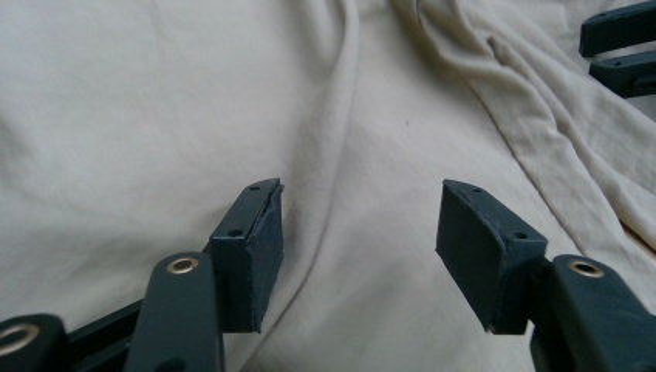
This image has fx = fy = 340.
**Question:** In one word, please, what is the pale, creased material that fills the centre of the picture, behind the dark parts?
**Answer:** Fabric

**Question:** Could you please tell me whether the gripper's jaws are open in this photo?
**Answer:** Yes, the gripper's jaws are open, with a gap between them.

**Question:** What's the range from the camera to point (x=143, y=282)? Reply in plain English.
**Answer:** The depth of point (x=143, y=282) is 4.4 inches.

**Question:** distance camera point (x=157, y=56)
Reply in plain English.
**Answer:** From the look of it, point (x=157, y=56) is 6.1 inches from the camera.

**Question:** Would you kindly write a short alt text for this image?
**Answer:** Two dark gripper fingers are held apart above a wrinkled beige cloth, with part of another dark two-pronged object at the upper right.

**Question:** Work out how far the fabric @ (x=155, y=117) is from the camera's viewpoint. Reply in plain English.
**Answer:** In camera coordinates, the fabric @ (x=155, y=117) has a depth of 5.8 inches.

